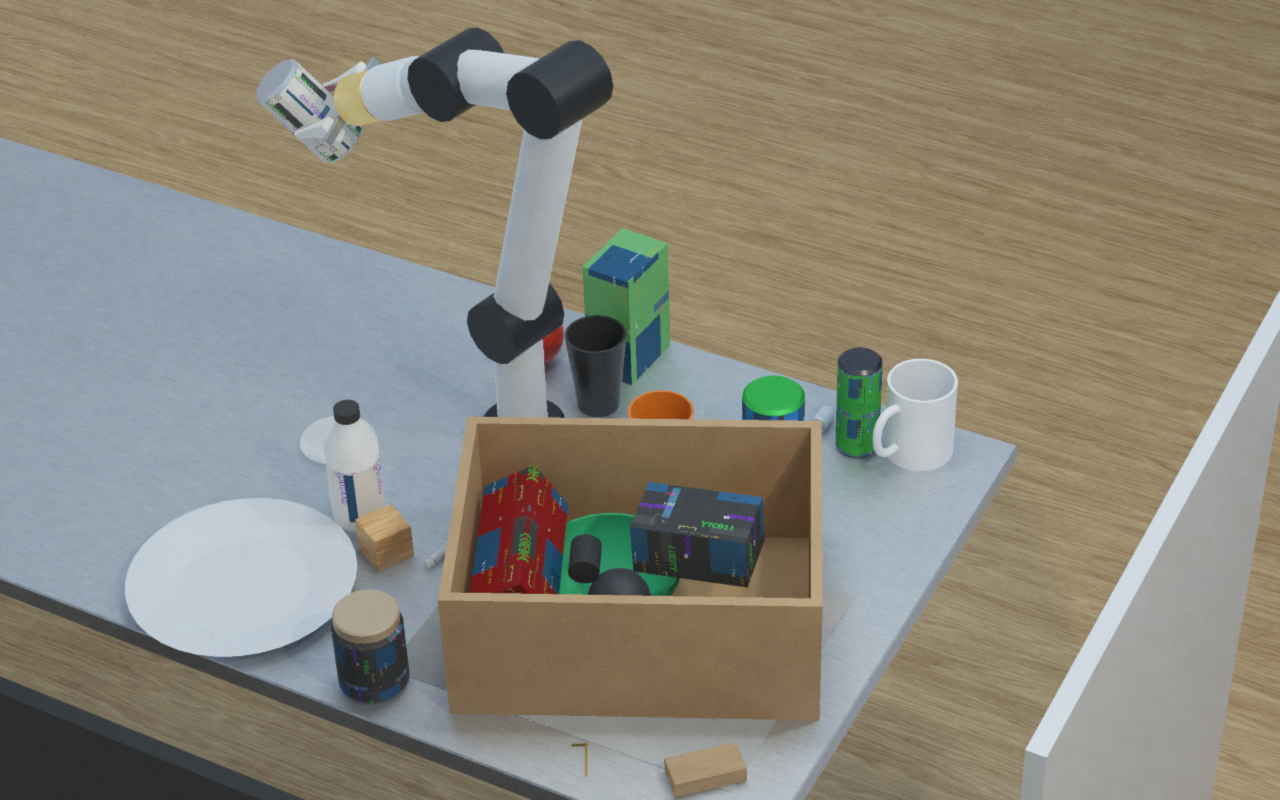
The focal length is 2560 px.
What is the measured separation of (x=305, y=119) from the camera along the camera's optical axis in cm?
304.2

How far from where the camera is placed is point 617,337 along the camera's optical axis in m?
3.134

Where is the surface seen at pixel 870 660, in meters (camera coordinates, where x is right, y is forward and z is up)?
(0.254, 2.817, -0.287)

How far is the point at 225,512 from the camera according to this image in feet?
9.877

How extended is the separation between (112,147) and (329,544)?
229.3 cm

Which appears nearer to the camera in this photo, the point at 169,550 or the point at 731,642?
the point at 731,642

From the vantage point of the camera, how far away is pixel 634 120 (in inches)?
199.88

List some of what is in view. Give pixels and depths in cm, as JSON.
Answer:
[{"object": "block", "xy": [705, 769], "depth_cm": 267.1}, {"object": "jar", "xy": [369, 646], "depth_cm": 272.8}]

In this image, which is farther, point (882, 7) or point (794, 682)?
point (882, 7)

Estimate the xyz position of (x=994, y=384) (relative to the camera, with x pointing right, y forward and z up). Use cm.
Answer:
(61.0, 440.5, 2.7)

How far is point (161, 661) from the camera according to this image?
12.910 feet

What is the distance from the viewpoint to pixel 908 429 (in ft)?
9.927

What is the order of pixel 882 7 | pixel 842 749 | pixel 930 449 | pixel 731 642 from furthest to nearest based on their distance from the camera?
1. pixel 882 7
2. pixel 842 749
3. pixel 930 449
4. pixel 731 642

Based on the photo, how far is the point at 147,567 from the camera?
2.942 metres

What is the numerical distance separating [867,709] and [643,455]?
3.454 feet

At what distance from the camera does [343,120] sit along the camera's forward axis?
9.837ft

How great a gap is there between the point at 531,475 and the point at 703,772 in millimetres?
406

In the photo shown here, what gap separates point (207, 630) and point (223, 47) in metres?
2.680
